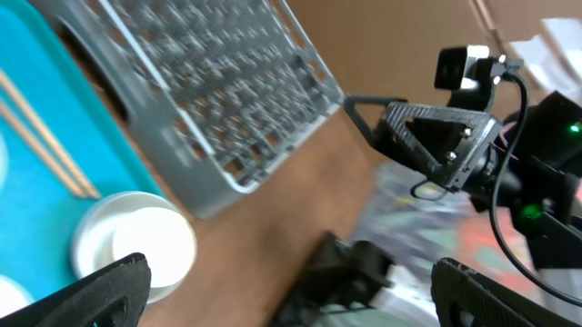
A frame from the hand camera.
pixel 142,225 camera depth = 337 millimeters
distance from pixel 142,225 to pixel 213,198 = 95 millimeters
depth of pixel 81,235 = 289 millimeters
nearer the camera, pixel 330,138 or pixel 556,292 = pixel 556,292
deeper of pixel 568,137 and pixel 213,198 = pixel 213,198
